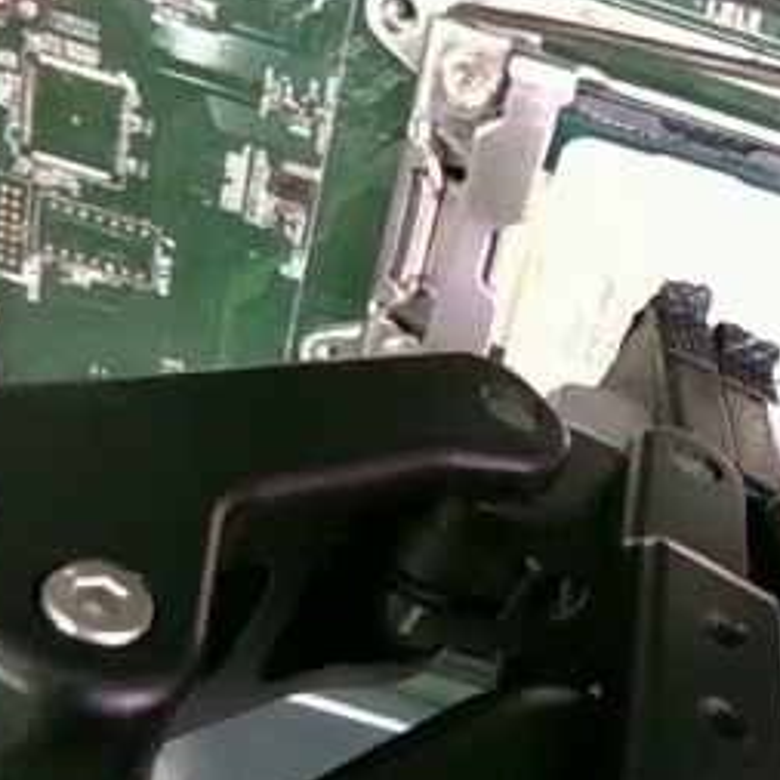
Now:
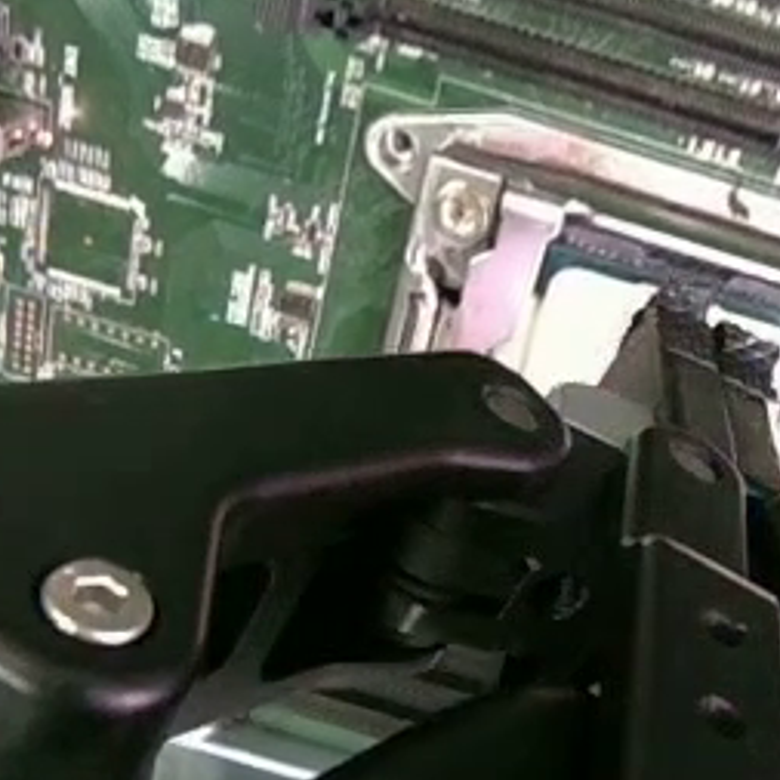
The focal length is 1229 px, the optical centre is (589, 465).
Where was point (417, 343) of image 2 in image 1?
[421, 225]
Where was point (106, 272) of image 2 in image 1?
[94, 155]
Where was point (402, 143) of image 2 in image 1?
[404, 8]
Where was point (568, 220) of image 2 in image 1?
[581, 88]
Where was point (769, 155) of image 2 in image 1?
out of view
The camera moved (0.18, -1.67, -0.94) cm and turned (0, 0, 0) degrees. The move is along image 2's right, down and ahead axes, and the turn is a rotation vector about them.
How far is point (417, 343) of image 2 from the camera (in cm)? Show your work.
Same point in image 1: (421, 225)
Lens distortion: small
Without the rotation = (421, 225) rotated by (0, 0, 0) degrees = (421, 225)
Parallax in y = 225 − 343 = -118 px
Pixels from centre = 225 − 465 = -240 px
Depth = (focal length × move down − pixels from centre × move ahead) / parallax = (1229 × (-1.67) − (-240) × (-0.94)) / (-118) = (-2052.43 − 225.6) / (-118) = -2278.03 / (-118) = 19.3 cm
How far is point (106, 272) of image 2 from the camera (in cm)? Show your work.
Same point in image 1: (94, 155)
Lens distortion: small
Without the rotation = (94, 155) rotated by (0, 0, 0) degrees = (94, 155)
Parallax in y = 155 − 272 = -117 px
Pixels from centre = 155 − 465 = -310 px
Depth = (focal length × move down − pixels from centre × move ahead) / parallax = (1229 × (-1.67) − (-310) × (-0.94)) / (-117) = (-2052.43 − 291.4) / (-117) = -2343.83 / (-117) = 20.0 cm
